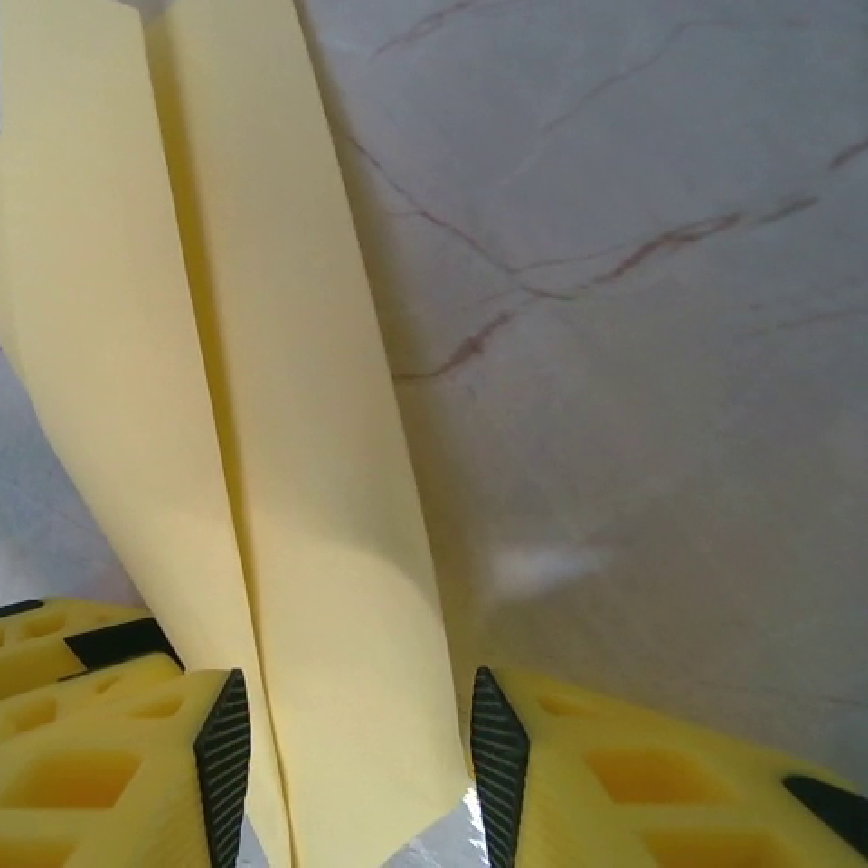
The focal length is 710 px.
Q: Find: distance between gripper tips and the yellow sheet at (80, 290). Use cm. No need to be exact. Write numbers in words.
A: Eight centimetres.
